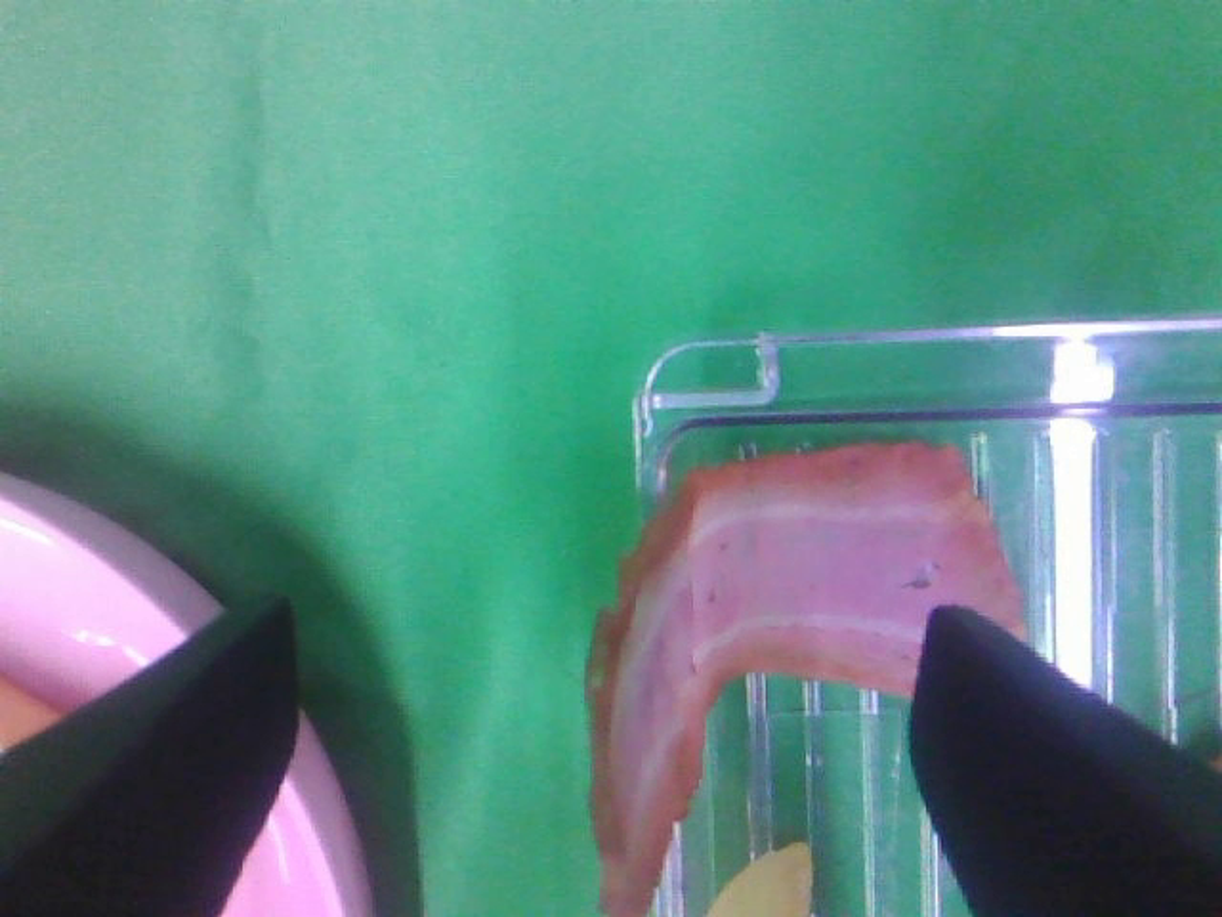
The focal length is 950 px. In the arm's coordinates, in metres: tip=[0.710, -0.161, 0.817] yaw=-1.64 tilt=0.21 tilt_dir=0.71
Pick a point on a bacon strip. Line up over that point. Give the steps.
Bacon strip: pixel (808, 564)
Where the gripper would land: (659, 497)
Error right in the picture ≈ 0.030 m
Error up in the picture ≈ -0.010 m
Picture right, in the arm's axes = (cos(yaw), sin(yaw)) = (cos(-1.64), sin(-1.64)) = (-0.069, -0.998)
Picture up, in the arm's axes = (-sin(yaw), cos(yaw)) = (0.998, -0.069)
Move = error right · picture right + error up · picture up = 0.030 · (-0.069, -0.998) + (-0.010) · (0.998, -0.069) = (-0.012, -0.029) m
Goal = tip + move = (0.710, -0.161) + (-0.012, -0.029) = (0.698, -0.190) m
Length of the move = √((-0.012)² + (-0.029)²) = 0.031 m
Lined up to begin with (within 0.02 m)? 0.031 ≥ 0.02, so no
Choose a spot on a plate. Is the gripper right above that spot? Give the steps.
Plate: pixel (146, 606)
Where the gripper would land: (659, 497)
Error right in the picture ≈ -0.090 m
Error up in the picture ≈ -0.013 m
Picture right, in the arm's axes = (cos(yaw), sin(yaw)) = (cos(-1.64), sin(-1.64)) = (-0.069, -0.998)
Picture up, in the arm's axes = (-sin(yaw), cos(yaw)) = (0.998, -0.069)
Move = error right · picture right + error up · picture up = -0.090 · (-0.069, -0.998) + (-0.013) · (0.998, -0.069) = (-0.007, 0.091) m
Goal = tip + move = (0.710, -0.161) + (-0.007, 0.091) = (0.703, -0.070) m
Length of the move = √((-0.007)² + 0.091²) = 0.091 m
Lined up (within 0.02 m)? 0.091 ≥ 0.02, so no
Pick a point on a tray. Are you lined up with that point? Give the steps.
Tray: pixel (1083, 425)
Where the gripper would land: (659, 497)
Error right in the picture ≈ 0.081 m
Error up in the picture ≈ 0.018 m
Picture right, in the arm's axes = (cos(yaw), sin(yaw)) = (cos(-1.64), sin(-1.64)) = (-0.069, -0.998)
Picture up, in the arm's axes = (-sin(yaw), cos(yaw)) = (0.998, -0.069)
Move = error right · picture right + error up · picture up = 0.081 · (-0.069, -0.998) + 0.018 · (0.998, -0.069) = (0.012, -0.082) m
Goal = tip + move = (0.710, -0.161) + (0.012, -0.082) = (0.722, -0.243) m
Length of the move = √(0.012² + (-0.082)²) = 0.083 m
Lined up (within 0.02 m)? 0.083 ≥ 0.02, so no
